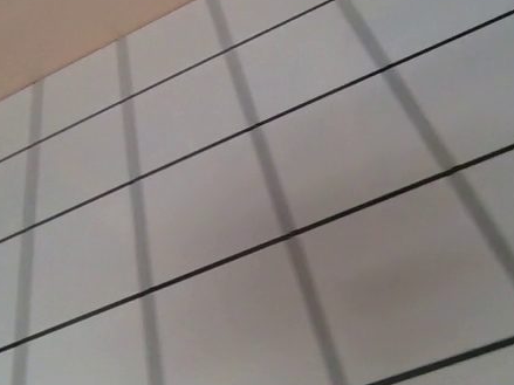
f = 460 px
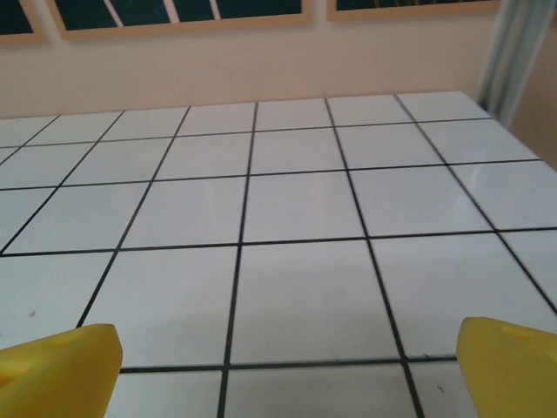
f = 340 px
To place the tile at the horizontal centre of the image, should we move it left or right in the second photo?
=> right
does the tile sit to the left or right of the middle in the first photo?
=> right
